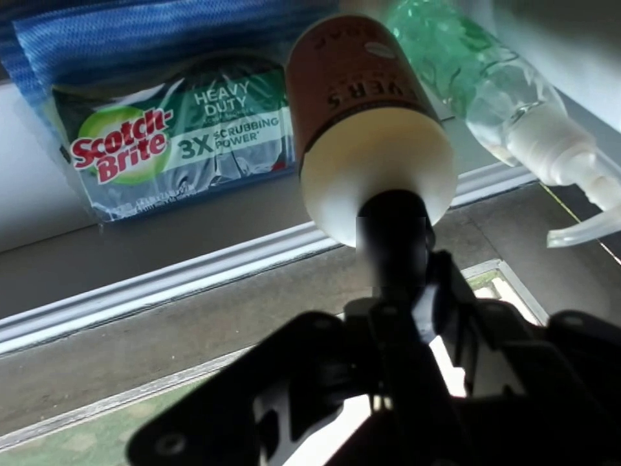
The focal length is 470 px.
**Question:** pixel (562, 303) or pixel (171, 158) nearer to camera
Answer in a sentence.
**Answer:** Pretty sure it's pixel (171, 158).

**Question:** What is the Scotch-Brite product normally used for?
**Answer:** scrubbing dishes and surfaces

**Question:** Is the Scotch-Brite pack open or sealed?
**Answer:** The pack looks sealed.

**Question:** Depth of the sponge pack @ (171, 143) from the viewer (cm)? Answer in a sentence.
**Answer:** That's 27.7 cm.

**Question:** farther from camera: pixel (219, 142) or pixel (548, 129)? Answer in a sentence.
**Answer:** Pixel (219, 142) lies farther out.

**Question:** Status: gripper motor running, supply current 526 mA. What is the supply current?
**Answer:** 526 mA

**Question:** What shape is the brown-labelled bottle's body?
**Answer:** roughly cylindrical

